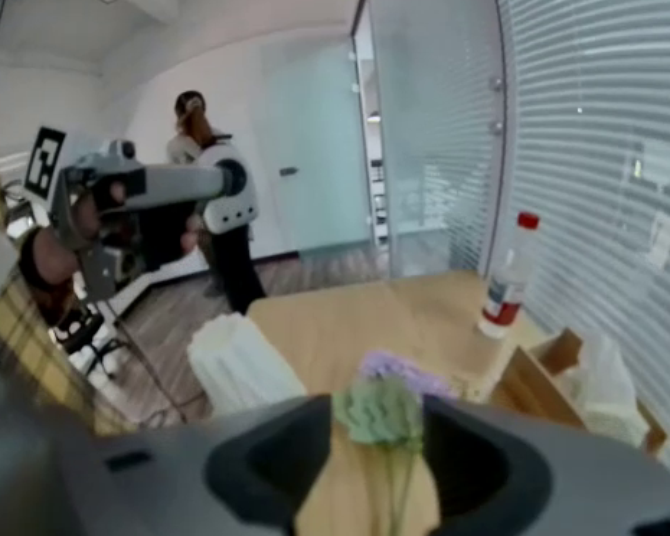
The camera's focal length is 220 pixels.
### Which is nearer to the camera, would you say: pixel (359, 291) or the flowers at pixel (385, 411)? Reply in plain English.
Of the two, pixel (359, 291) and the flowers at pixel (385, 411), the one nearest the camera is the flowers at pixel (385, 411).

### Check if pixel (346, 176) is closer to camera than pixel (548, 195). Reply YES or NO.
NO

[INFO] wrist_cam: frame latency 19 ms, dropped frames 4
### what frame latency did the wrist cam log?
It logged a frame latency of 19 ms.

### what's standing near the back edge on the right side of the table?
It's a clear plastic bottle with a red cap.

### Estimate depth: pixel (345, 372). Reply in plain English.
The camera's distance to pixel (345, 372) comes out to 32.5 cm.

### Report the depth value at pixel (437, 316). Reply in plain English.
In this image, the depth of pixel (437, 316) is roughly 40.2 cm.

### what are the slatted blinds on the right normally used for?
They're used to block light and give privacy.

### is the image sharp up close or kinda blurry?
It's kinda blurry, with soft detail on the gripper and the things near it.

